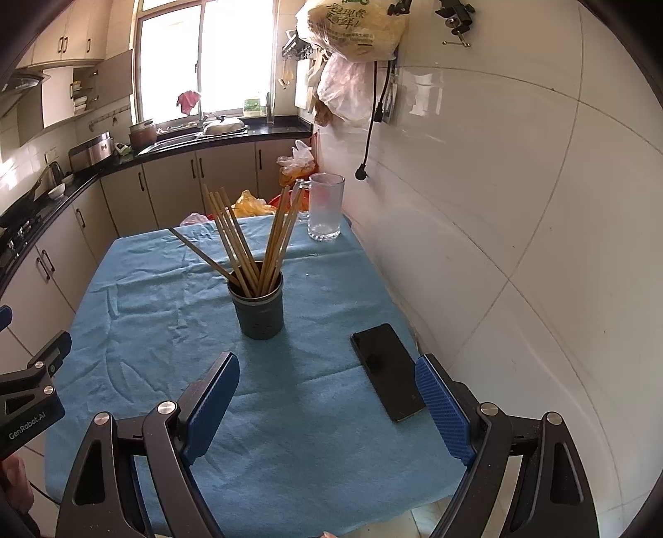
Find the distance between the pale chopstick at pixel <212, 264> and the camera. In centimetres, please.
About 31.5 centimetres from the camera.
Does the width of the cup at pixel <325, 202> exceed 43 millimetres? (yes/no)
yes
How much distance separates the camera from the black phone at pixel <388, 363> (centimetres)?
37.3 centimetres, roughly.
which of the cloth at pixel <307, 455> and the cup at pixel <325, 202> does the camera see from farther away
The cup is deeper.
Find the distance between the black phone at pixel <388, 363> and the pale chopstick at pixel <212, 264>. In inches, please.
About 11.5 inches apart.
